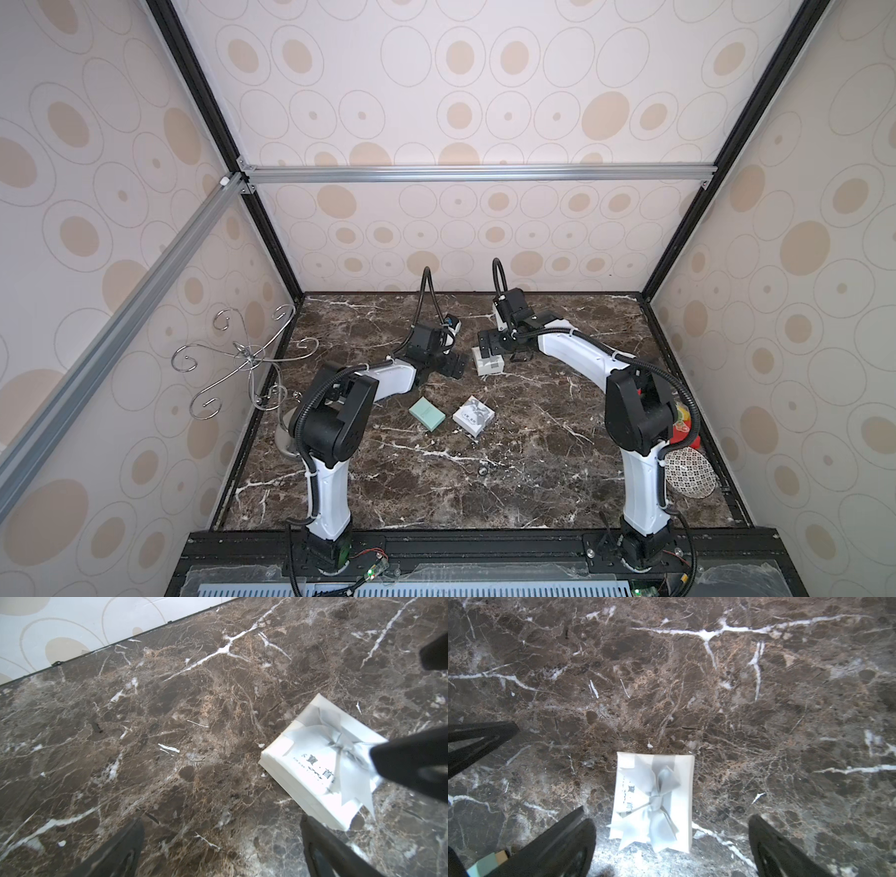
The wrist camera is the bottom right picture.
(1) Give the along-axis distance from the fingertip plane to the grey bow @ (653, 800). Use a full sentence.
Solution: Moving straight along its axis, the tool tip reaches the level of the grey bow @ (653, 800) after 44 mm.
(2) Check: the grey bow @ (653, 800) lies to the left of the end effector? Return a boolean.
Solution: true
